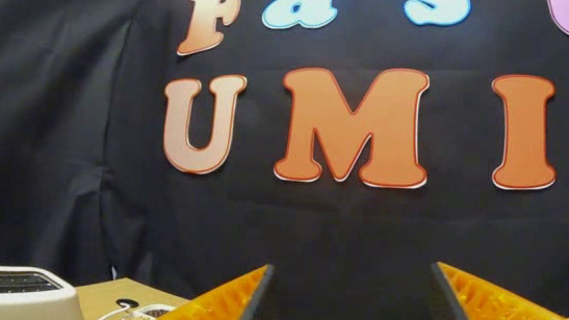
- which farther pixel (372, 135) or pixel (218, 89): Pixel (218, 89).
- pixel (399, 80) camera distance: 76.2 centimeters.
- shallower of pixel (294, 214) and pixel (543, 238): Pixel (543, 238).
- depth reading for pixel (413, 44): 77.1 centimeters.
